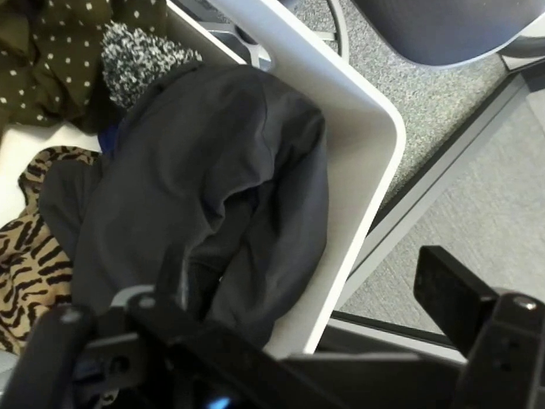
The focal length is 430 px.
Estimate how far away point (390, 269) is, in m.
1.345
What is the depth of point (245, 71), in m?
0.268
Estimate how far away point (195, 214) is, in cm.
26.4
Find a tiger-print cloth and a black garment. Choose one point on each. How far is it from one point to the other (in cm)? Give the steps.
Tiger-print cloth: at (24, 264), depth ≈ 28.3 cm
Black garment: at (204, 202), depth ≈ 26.5 cm
Difference in the image plane ≈ 12.6 cm
Depth difference = 28.3 - 26.5 = 1.8 cm
Straight-line distance = √(difference in the image plane² + depth difference²) = √(12.6² + 1.8²) = 12.7 cm
